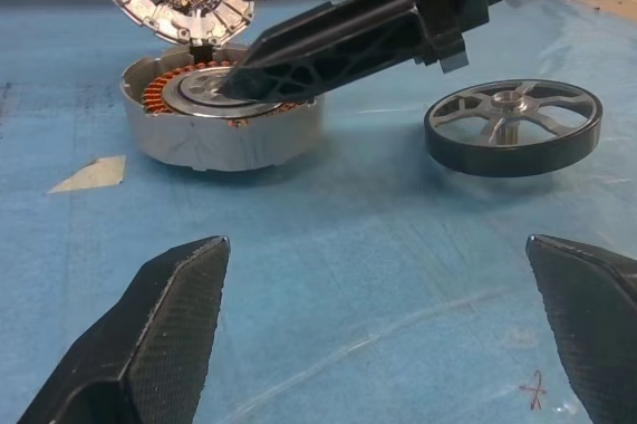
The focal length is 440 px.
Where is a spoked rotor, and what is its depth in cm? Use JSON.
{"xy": [514, 150], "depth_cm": 19.0}
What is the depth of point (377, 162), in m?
0.22
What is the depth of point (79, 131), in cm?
22.3
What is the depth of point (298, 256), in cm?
16.2
